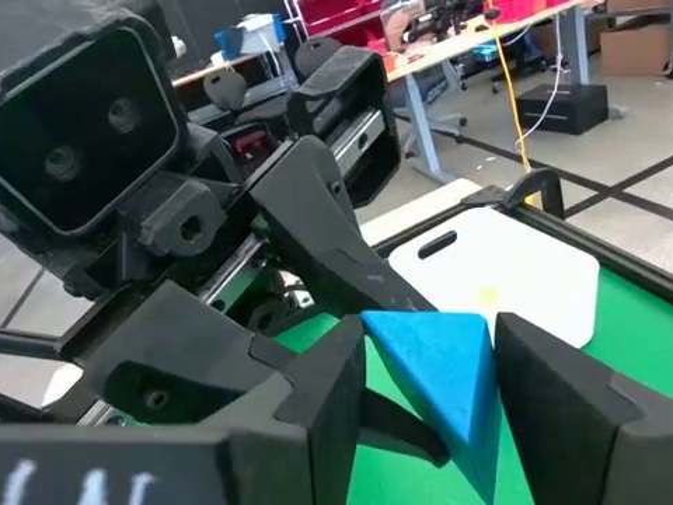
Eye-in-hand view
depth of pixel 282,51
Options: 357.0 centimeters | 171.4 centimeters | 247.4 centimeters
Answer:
357.0 centimeters
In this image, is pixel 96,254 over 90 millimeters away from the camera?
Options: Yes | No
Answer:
Yes
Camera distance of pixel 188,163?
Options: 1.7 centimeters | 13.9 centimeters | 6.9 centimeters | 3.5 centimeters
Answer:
13.9 centimeters
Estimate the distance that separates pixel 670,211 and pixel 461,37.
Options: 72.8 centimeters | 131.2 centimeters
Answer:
131.2 centimeters
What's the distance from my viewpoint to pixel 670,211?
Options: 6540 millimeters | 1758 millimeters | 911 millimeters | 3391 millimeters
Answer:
1758 millimeters
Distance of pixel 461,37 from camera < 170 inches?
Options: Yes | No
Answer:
Yes
